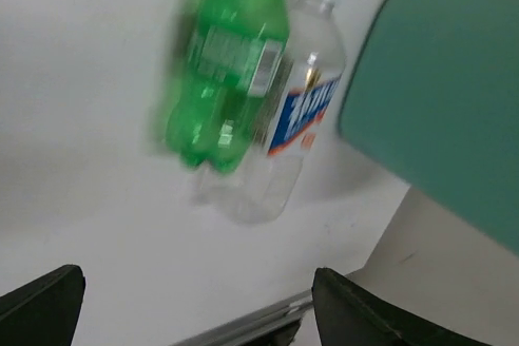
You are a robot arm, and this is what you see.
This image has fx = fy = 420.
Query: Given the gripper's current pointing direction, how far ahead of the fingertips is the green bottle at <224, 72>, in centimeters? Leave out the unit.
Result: 16.3
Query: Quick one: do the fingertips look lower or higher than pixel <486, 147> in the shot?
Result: lower
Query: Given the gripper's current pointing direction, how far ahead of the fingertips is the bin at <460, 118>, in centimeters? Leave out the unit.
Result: 21.6
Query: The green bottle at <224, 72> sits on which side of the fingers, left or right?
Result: right
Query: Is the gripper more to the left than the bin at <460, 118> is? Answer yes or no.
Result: yes
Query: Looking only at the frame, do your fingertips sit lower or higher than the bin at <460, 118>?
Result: lower
